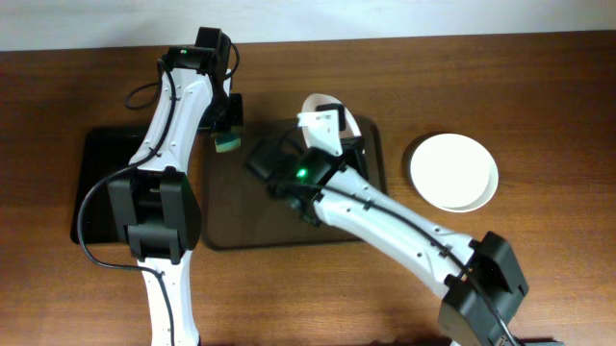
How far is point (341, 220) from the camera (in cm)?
52.8
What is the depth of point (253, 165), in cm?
62.7
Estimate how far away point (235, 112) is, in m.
0.824
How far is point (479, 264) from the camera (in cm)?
51.1
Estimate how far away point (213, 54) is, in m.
0.655
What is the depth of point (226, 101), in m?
0.784
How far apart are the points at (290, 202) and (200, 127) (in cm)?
35.0
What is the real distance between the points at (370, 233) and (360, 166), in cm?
17.8
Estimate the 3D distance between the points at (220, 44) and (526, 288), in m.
0.584
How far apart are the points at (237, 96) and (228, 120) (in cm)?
5.1
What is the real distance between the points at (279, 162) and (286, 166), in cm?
1.1
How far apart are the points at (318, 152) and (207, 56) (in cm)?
23.7
